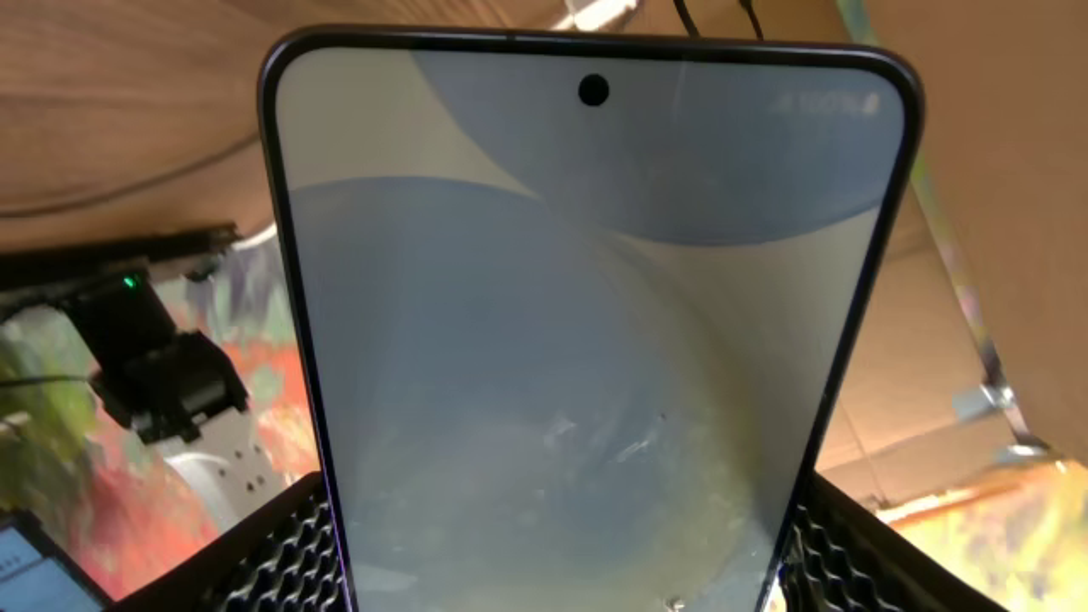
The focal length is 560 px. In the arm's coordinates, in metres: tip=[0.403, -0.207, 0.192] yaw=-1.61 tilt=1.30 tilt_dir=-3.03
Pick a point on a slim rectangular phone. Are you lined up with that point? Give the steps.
Slim rectangular phone: at (587, 209)
Where the gripper would land, going straight down: (540, 502)
Offset right in the picture ≈ 0.028 m
Offset up in the picture ≈ 0.022 m
Picture right, in the arm's axes = (cos(yaw), sin(yaw)) = (cos(-1.61), sin(-1.61)) = (-0.039, -0.999)
Picture up, in the arm's axes = (-sin(yaw), cos(yaw)) = (0.999, -0.039)
Move = offset right × picture right + offset up × picture up = 0.028 × (-0.039, -0.999) + 0.022 × (0.999, -0.039) = (0.021, -0.029) m
Target = tip + move = (0.403, -0.207) + (0.021, -0.029) = (0.424, -0.236) m
Distance to move = √(0.021² + (-0.029)²) = 0.036 m
Lined up (within 0.02 m)? 0.036 ≥ 0.02, so no
